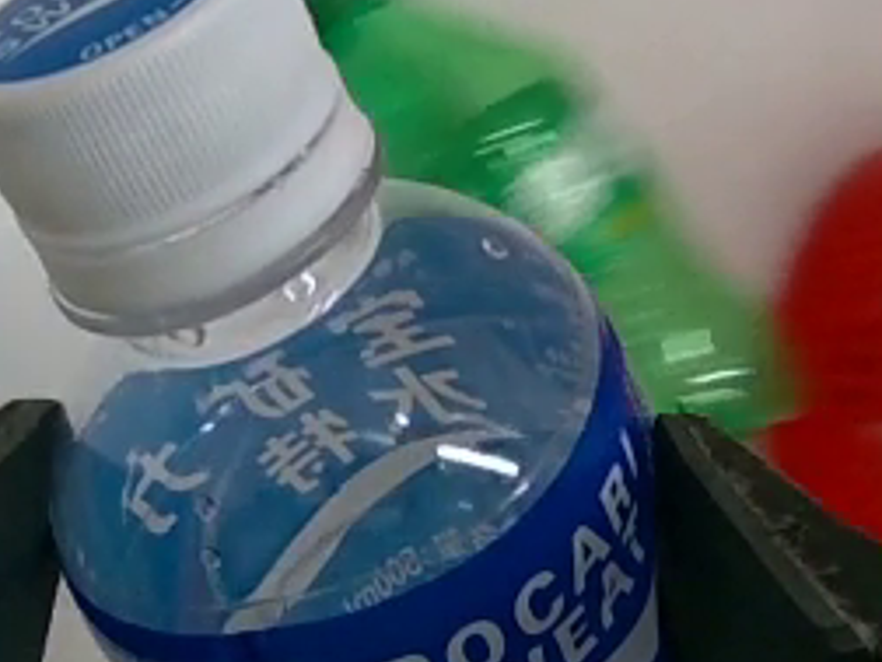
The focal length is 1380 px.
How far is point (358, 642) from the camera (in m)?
0.112
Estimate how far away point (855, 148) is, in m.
0.468
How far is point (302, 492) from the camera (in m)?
0.115
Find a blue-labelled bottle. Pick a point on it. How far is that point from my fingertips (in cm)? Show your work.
Where the fingertips would meet: at (354, 441), depth ≈ 14.9 cm
Blue-labelled bottle: at (330, 488), depth ≈ 11.5 cm
Forward = object depth - fingertip depth = 11.5 - 14.9 = -3.4 cm
Right of the fingertips ≈ -0.1 cm
Down from the fingertips ≈ 0.0 cm
Distance = sqrt(forward^2 + right^2 + down^2) = sqrt((-3.4)^2 + (-0.1)^2 + 0.0^2) = 3.4 cm
